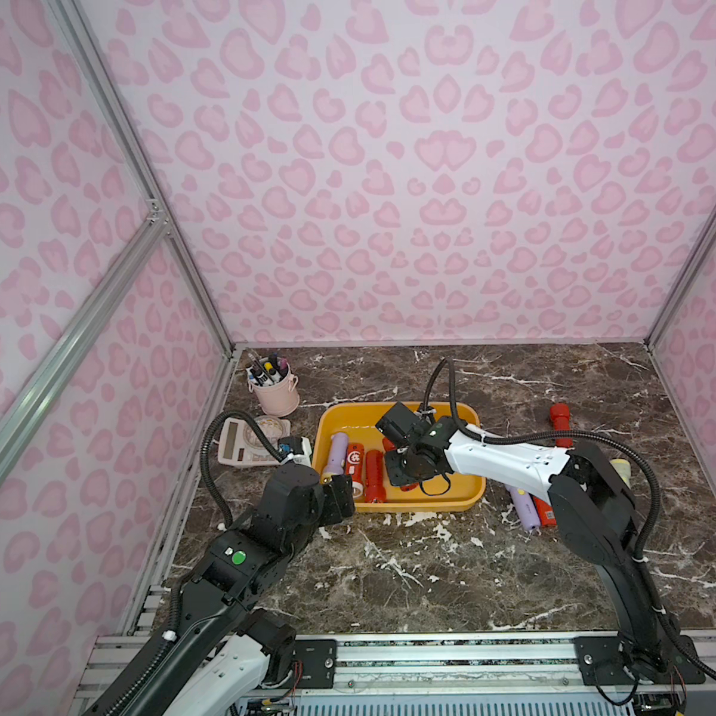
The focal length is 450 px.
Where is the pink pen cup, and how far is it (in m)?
(279, 399), 1.071 m
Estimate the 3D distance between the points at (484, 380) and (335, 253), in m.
0.485
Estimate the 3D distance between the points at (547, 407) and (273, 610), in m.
0.724
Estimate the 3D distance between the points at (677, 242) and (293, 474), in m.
0.995
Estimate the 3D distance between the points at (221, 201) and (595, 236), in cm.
83.6
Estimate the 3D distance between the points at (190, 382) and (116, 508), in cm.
35.4
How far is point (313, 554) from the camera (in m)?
0.874
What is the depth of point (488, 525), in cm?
90.3
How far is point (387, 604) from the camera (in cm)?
81.5
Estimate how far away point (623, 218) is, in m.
0.999
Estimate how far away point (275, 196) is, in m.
0.954
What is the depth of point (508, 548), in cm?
87.5
